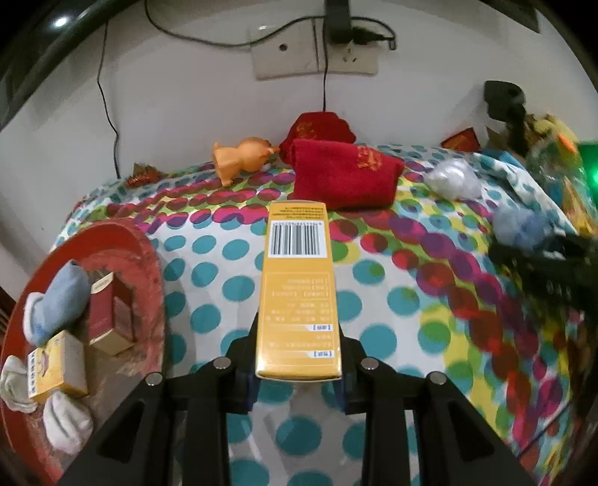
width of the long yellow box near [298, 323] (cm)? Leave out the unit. 3.0
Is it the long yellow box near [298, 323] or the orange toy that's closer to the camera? long yellow box
